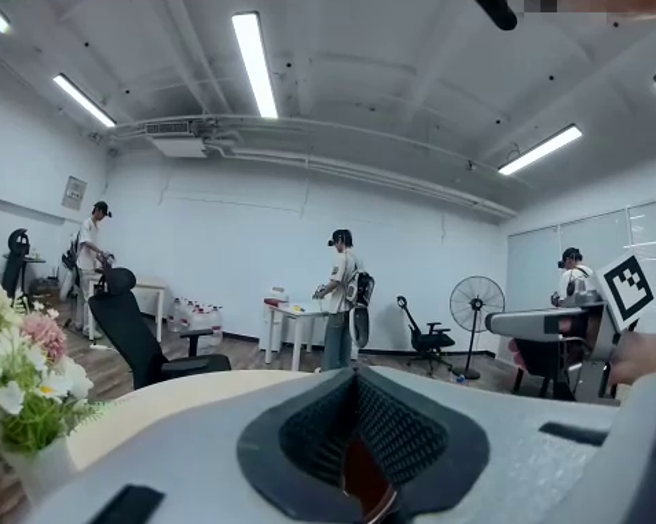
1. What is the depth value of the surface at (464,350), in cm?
334
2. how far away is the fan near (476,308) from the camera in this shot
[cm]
268
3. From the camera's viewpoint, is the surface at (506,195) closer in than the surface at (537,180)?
no
